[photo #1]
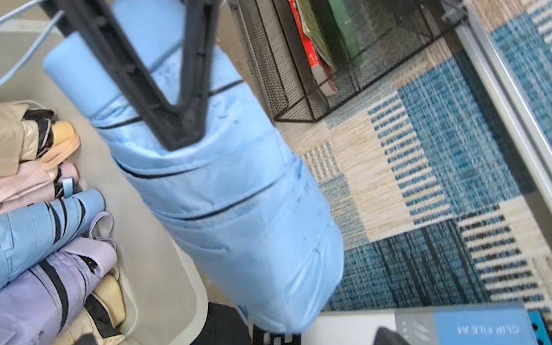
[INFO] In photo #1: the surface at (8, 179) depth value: 11.1 inches.
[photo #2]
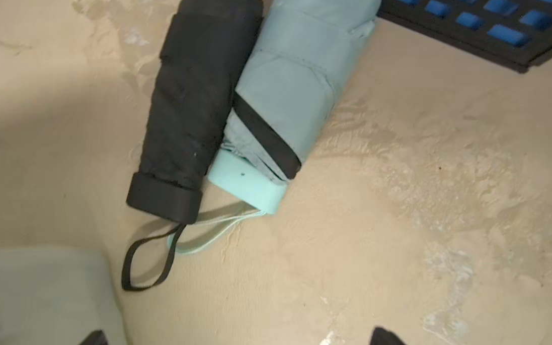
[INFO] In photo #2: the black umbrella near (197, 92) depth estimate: 8.8 inches.
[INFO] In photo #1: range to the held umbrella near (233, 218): 5.7 inches.
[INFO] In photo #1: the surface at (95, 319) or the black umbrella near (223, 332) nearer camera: The surface at (95, 319).
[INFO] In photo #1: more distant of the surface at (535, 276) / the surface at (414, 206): The surface at (414, 206).
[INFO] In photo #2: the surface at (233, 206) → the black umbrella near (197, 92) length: 3.2 inches.
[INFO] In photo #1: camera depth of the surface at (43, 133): 11.9 inches.
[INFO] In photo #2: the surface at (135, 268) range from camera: 9.9 inches.
